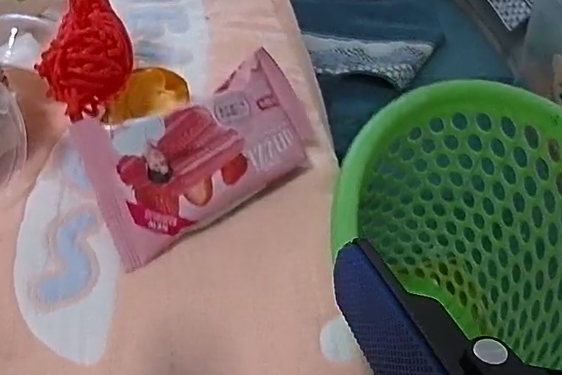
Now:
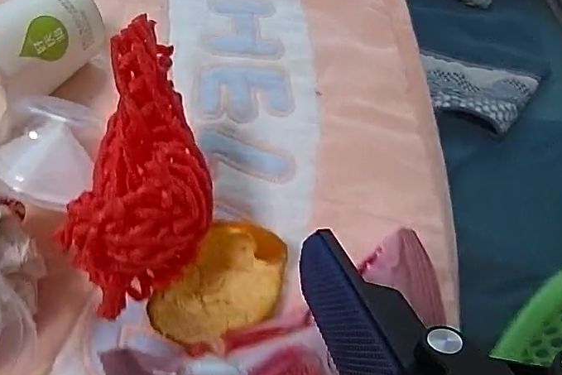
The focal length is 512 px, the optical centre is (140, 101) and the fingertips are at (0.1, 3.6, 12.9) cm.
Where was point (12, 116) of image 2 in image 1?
out of view
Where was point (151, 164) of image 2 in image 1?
[91, 16]
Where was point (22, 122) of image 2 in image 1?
[3, 36]
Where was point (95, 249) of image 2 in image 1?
[61, 66]
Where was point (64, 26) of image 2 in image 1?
out of view
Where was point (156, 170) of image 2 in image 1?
[95, 19]
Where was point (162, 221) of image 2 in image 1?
[101, 48]
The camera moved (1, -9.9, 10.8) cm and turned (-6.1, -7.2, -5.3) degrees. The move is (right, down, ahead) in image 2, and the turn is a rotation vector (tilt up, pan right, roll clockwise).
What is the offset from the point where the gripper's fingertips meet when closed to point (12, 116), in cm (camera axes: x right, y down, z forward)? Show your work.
In image 1: out of view, so can't triangulate
Depth by eye ≈ 22.4 cm
Right of the camera = (x - centre x) × depth / focal length = (12 - 140) × 22.4 / 512 = -5.6 cm
Down from the camera = (y - centre y) × depth / focal length = (116 - 101) × 22.4 / 512 = 0.7 cm
From the fingertips = (right, down, depth) - fingertips = (-5.6, 0.7, 22.4) - (0.1, 3.6, 12.9) = (-5.7, -2.9, 9.5) cm
Would the fingertips close on that exact spot? no
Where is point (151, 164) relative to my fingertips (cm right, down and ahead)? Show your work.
In image 1: (91, 16)
Lens distortion: small
Without the rotation = (91, 16) rotated by (6.1, 7.2, 5.3) degrees = (166, -42)
Shift in y = -42 - 164 = -206 px
Pixels from centre = -42 - 101 = -143 px
Depth = (focal length × move down - pixels from centre × move ahead) / shift = (512 × (-9.9) - (-143) × 10.8) / (-206) = (-5068.8 - (-1544.4)) / (-206) = -3524.4 / (-206) = 17.1 cm
Right of the camera = (x - centre x) × depth / focal length = (151 - 140) × 17.1 / 512 = 0.4 cm
Down from the camera = (y - centre y) × depth / focal length = (164 - 101) × 17.1 / 512 = 2.1 cm
From the fingertips = (right, down, depth) - fingertips = (0.4, 2.1, 17.1) - (0.1, 3.6, 12.9) = (0.3, -1.5, 4.2) cm
Would the fingertips close on that exact spot? no
